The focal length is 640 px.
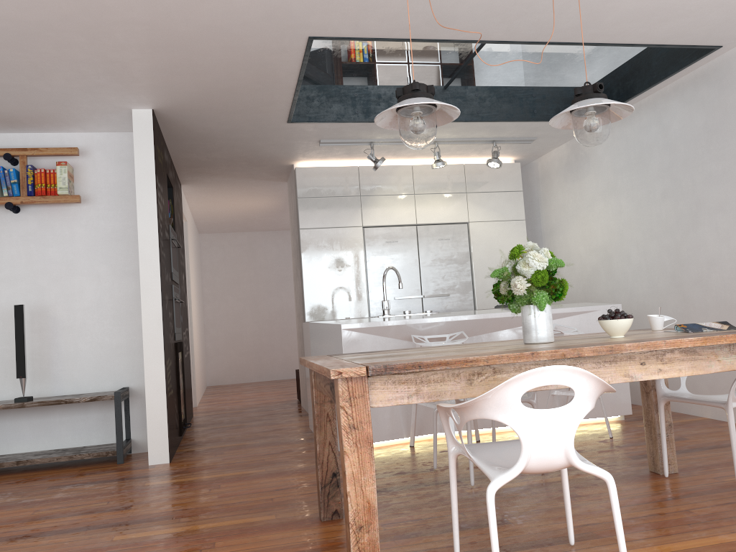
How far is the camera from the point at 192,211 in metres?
8.57

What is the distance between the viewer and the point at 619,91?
523cm

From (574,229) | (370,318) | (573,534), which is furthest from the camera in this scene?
(574,229)

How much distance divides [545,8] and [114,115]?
121 inches

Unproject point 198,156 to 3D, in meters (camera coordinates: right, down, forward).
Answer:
(-1.57, -1.11, 5.90)

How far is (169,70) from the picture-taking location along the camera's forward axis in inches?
155

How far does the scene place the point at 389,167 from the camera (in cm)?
649

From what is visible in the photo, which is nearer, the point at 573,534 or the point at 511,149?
the point at 573,534

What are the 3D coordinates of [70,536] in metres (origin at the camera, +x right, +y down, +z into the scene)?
(-1.36, 1.19, 2.91)

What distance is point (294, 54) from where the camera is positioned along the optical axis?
3.83 metres

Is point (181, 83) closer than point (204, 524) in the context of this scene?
No

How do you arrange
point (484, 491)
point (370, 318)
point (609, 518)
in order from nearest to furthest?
point (609, 518), point (484, 491), point (370, 318)

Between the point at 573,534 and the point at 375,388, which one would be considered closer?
the point at 375,388

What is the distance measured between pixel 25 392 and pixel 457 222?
13.7 ft

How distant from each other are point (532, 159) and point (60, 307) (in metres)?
4.91

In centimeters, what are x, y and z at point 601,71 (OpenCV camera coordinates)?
(194, -170, 530)

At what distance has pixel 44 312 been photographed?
15.8 feet

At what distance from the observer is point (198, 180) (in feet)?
22.5

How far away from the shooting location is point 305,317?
6.20 meters

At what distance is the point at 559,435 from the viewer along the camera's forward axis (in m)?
1.96

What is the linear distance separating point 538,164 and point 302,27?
161 inches

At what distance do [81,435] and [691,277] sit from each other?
186 inches

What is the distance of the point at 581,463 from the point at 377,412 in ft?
8.14
